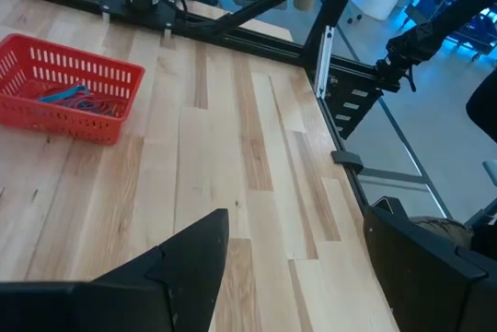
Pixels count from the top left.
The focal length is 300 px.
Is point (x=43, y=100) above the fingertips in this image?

Yes.

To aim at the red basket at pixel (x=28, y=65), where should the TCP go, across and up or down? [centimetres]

Translate 32.2 cm to the left and 5.1 cm up.

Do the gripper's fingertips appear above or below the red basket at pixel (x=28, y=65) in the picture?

The gripper's fingertips appear below the red basket at pixel (x=28, y=65) in the picture.

